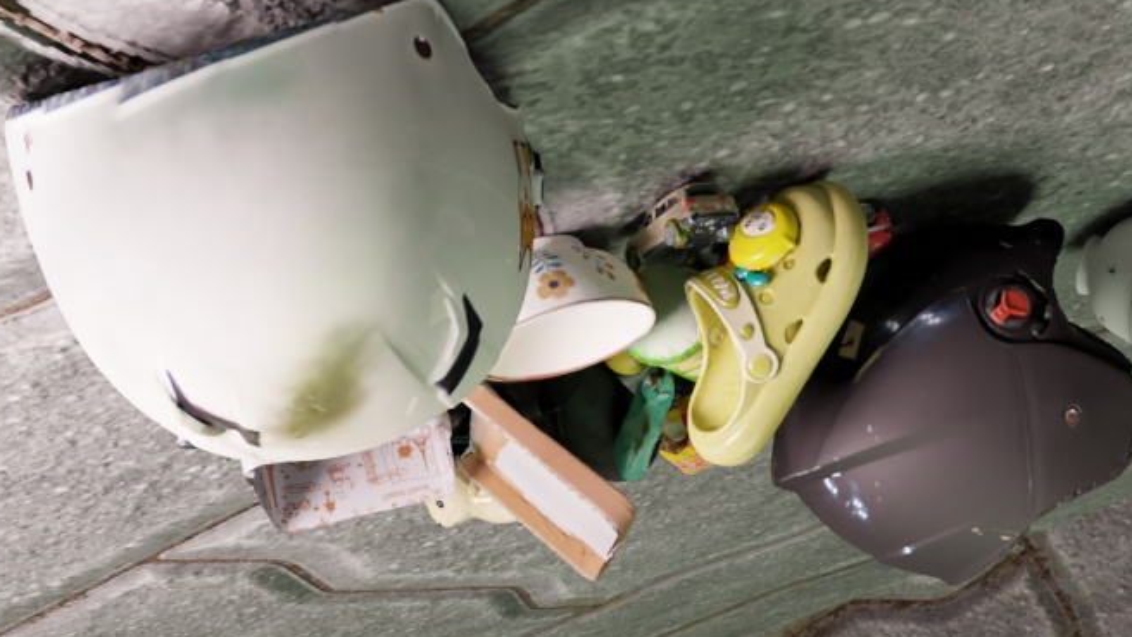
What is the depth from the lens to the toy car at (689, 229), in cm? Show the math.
Edges: (625, 258), (736, 201)
Actual span across the line of sight ~ 7.5 cm
Apparent span = sqrt((736 - 625)**2 + (258 - 201)**2) = 125 px
Focal length ~ 1580 px
Depth = focal length * actual span / apparent span = 1580 * 7.5 / 125 = 94.8 cm
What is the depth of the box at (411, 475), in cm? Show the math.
Edges: (254, 470), (628, 530)
Actual span across the line of sight ~ 24.9 cm
Apparent span = sqrt((628 - 254)**2 + (530 - 470)**2) = 379 px
Depth = focal length * actual span / apparent span = 1580 * 24.9 / 379 = 103.8 cm
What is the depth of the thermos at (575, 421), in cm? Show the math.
Edges: (493, 385), (670, 407)
Actual span across the line of sight ~ 12.7 cm
Apparent span = sqrt((670 - 493)**2 + (407 - 385)**2) = 178 px
Depth = focal length * actual span / apparent span = 1580 * 12.7 / 178 = 112.7 cm
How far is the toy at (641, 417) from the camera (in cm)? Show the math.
Edges: (663, 369), (623, 481)
Actual span across the line of sight ~ 8.4 cm
Apparent span = sqrt((663 - 623)**2 + (481 - 369)**2) = 119 px
Depth = focal length * actual span / apparent span = 1580 * 8.4 / 119 = 111.5 cm
